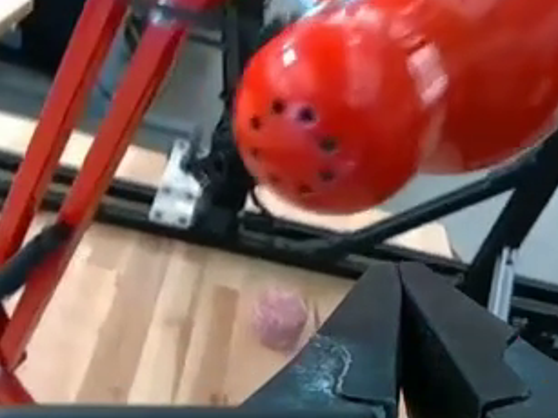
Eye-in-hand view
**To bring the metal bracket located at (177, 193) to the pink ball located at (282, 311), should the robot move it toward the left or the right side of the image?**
right

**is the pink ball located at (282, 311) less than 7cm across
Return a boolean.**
true

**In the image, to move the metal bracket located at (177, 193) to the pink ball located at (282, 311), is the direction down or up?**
down

